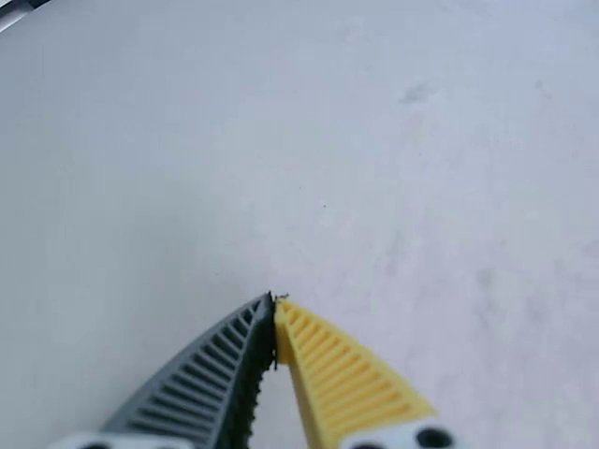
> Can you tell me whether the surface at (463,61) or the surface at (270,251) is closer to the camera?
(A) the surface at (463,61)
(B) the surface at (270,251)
(B) the surface at (270,251)
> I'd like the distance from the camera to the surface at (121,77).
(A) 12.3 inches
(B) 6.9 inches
(A) 12.3 inches
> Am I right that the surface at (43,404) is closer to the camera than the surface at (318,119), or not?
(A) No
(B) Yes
(B) Yes
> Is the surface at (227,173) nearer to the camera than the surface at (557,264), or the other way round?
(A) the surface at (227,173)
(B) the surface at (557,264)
(B) the surface at (557,264)
